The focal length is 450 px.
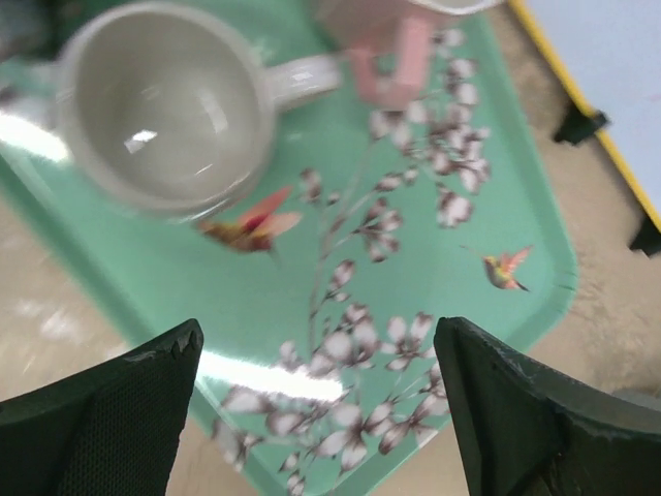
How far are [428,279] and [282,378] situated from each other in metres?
0.128

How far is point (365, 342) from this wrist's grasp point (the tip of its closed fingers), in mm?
178

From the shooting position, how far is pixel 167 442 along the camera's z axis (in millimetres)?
121

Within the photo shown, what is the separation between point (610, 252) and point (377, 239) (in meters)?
0.252

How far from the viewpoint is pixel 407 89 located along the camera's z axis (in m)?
0.197

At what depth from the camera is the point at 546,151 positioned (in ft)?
1.181

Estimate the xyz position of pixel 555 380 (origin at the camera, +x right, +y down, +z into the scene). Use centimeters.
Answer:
(4.7, 2.8, 9.1)

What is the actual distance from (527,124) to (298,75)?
229 mm

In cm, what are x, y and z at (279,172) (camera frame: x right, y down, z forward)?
(-3.2, -4.7, 28.0)

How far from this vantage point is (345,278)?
0.307 metres

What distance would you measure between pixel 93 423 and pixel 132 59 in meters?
0.164

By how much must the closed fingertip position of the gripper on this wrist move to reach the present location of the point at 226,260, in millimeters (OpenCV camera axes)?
(-63, -18, 129)

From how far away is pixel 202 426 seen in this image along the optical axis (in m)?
0.271

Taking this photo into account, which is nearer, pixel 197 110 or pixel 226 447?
pixel 197 110

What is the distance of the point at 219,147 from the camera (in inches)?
10.37

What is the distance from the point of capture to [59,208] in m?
0.242

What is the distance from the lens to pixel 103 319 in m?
0.260

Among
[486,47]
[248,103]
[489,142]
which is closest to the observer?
[248,103]

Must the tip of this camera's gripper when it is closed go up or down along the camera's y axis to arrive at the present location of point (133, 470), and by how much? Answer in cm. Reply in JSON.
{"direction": "down", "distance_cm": 2.5}

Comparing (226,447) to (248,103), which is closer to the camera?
(248,103)

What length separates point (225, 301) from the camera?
28.0cm

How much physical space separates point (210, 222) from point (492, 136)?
21.7 cm

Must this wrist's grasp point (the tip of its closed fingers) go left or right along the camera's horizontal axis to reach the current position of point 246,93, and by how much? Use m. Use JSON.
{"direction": "left", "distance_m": 0.035}

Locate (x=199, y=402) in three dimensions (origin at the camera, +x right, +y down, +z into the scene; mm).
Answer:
(-81, 96, 277)

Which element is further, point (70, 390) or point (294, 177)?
point (294, 177)

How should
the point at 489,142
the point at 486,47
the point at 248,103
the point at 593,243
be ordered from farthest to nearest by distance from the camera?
the point at 593,243 → the point at 489,142 → the point at 486,47 → the point at 248,103

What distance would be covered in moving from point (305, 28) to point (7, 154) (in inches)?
6.96
